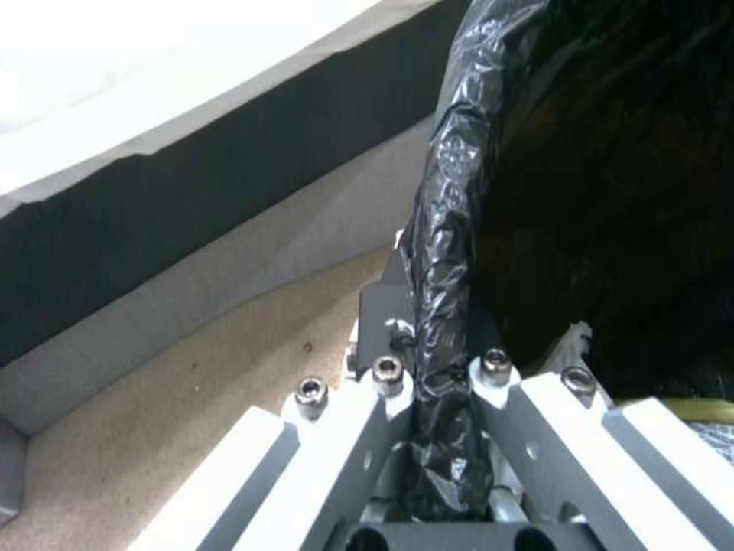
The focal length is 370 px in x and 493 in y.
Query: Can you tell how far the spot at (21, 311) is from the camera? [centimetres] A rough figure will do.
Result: I'd estimate 42cm.
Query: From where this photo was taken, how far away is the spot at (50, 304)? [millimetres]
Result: I'd say 433mm.
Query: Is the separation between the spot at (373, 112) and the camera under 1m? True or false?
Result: True.
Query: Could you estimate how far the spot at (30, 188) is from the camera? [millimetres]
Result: That's 335mm.
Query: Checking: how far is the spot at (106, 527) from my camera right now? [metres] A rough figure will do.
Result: About 0.50m from the camera.
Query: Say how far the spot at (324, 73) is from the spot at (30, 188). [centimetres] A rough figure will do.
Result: Just about 31cm.
